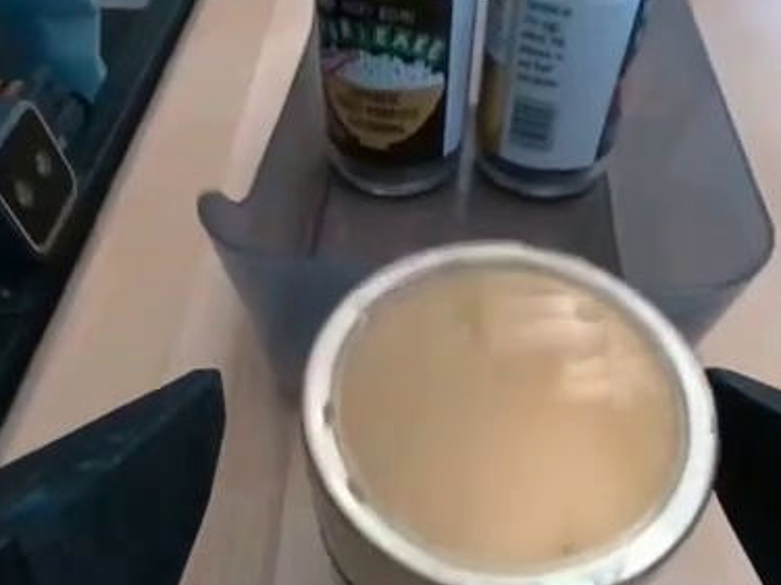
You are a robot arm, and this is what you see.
Determine the left-right offset of the grey tray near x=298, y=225 from the fingertips.
[A] right 4.9 cm [B] left 4.9 cm

[B]

In which direction and by how much should the end effector translate sideways to align with the tan-topped jar near x=511, y=423?

right 0.6 cm

How far past the fingertips, in the pointing direction, is the grey tray?
[A] 17.1 cm [B] 30.4 cm

[A]

Estimate the distance from the camera to the tan-topped jar near x=511, y=423.
[A] 18.6 cm [B] 73.1 cm [C] 9.4 cm [D] 36.8 cm

[C]

